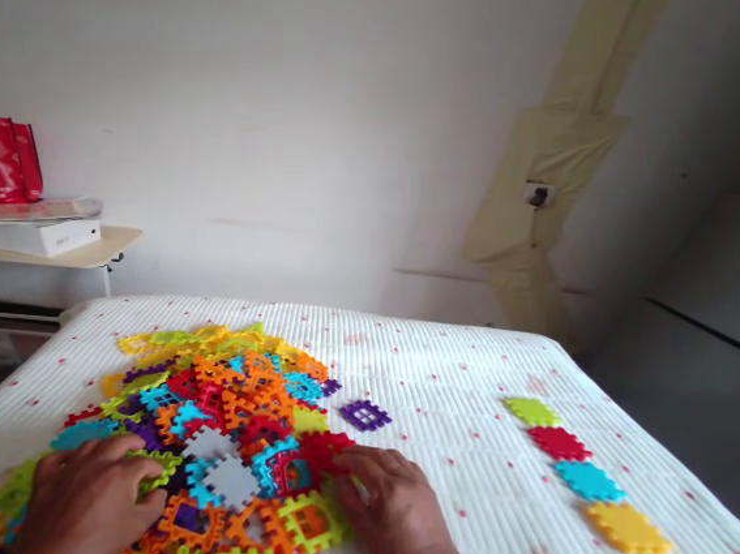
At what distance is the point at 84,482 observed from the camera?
256mm

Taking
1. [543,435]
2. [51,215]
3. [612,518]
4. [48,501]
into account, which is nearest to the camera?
[48,501]

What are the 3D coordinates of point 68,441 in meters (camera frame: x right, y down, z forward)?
(-0.295, 0.219, 0.352)

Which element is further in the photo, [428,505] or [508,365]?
[508,365]

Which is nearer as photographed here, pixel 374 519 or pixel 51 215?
pixel 374 519

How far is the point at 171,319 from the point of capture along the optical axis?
0.65 metres

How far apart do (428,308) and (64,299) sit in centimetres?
144.8

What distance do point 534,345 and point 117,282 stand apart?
1272 millimetres

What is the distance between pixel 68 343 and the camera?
1.725 feet

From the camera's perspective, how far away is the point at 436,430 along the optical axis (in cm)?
53.7

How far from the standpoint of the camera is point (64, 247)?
101.9 cm

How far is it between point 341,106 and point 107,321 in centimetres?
92.8

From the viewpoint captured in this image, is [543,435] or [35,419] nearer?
[35,419]

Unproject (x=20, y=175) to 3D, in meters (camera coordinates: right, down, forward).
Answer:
(-1.085, -0.427, 1.072)

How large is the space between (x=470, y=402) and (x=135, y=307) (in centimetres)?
56.8

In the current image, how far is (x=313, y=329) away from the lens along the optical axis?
70.2 cm

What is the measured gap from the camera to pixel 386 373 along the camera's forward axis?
0.64 meters

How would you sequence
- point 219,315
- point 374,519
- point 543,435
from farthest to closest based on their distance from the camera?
1. point 219,315
2. point 543,435
3. point 374,519

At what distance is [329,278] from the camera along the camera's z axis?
1419 mm

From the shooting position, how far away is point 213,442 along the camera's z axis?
0.40 meters

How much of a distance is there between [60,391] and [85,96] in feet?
3.81

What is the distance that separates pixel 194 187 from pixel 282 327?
0.81m

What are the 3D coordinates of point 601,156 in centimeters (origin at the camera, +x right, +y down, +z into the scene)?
(62.7, -45.2, 134.1)
